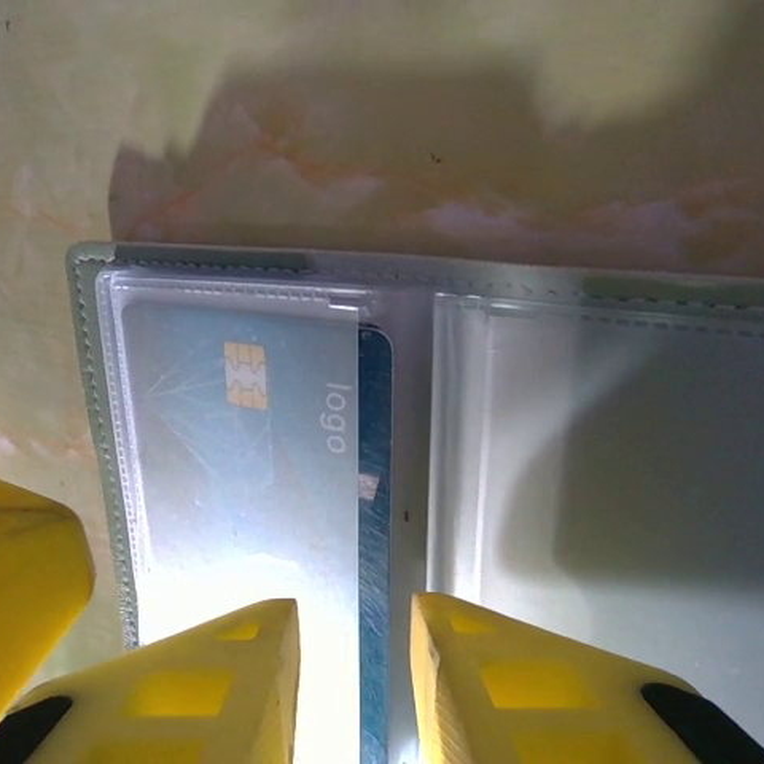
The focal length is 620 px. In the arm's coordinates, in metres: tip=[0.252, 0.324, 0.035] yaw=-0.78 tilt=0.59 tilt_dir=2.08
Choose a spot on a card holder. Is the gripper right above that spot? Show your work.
Card holder: pixel (596, 454)
Spot straight below the gripper: (387, 592)
Error right in the image ~ 0.028 m
Error up in the image ~ 0.028 m
Image right, in the arm's axes = (cos(yaw), sin(yaw)) = (cos(-0.78), sin(-0.78)) = (0.711, -0.703)
Image up, in the arm's axes = (-sin(yaw), cos(yaw)) = (0.703, 0.711)
Move = error right * image right + error up * image up = 0.028 * (0.711, -0.703) + 0.028 * (0.703, 0.711) = (0.040, 0.000) m
New position = tip + move = (0.252, 0.324) + (0.040, 0.000) = (0.292, 0.324) m
Length of the move = sqrt(0.040**2 + 0.000**2) = 0.040 m
Lined up (within 0.02 m)? 0.040 >= 0.02, so no
